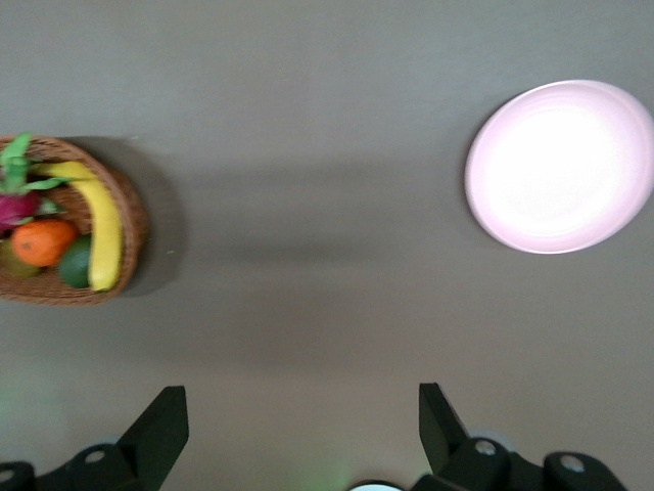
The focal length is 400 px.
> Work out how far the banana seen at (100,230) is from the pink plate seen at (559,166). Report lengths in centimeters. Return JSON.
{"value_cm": 58.4}
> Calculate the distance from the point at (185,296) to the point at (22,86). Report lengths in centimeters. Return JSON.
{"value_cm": 37.8}
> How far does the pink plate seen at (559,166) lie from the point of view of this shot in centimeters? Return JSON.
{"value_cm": 46.3}
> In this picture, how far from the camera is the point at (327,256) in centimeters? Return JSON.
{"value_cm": 55.7}
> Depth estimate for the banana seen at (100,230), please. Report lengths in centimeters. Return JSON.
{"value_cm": 52.4}
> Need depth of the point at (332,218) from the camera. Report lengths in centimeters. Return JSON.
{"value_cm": 54.0}
